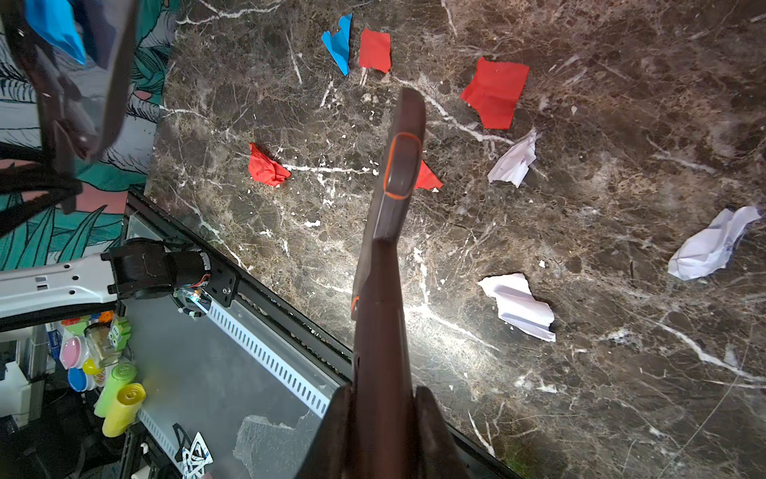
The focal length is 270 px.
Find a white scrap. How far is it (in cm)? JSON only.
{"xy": [522, 311], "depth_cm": 29.8}
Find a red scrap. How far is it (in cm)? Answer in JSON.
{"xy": [493, 92], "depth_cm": 31.0}
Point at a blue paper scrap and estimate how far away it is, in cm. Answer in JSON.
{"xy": [336, 42], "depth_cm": 38.9}
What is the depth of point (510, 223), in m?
0.317
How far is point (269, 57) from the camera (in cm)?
45.5
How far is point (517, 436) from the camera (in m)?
0.324
